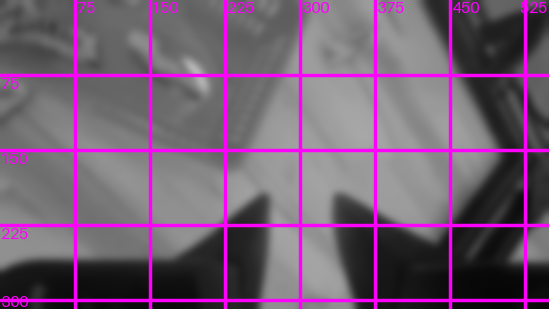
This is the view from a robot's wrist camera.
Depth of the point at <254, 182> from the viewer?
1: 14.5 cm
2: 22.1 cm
2
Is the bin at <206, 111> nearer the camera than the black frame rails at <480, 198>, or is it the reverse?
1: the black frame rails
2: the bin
2
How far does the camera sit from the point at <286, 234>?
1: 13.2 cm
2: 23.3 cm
2
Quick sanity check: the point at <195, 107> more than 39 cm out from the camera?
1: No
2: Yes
1
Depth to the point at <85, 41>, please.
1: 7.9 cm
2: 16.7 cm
2
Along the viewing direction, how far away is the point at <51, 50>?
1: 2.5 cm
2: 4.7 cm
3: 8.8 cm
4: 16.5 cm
4
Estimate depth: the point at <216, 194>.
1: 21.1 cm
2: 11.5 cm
1
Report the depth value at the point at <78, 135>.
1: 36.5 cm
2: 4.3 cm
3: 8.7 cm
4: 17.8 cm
4
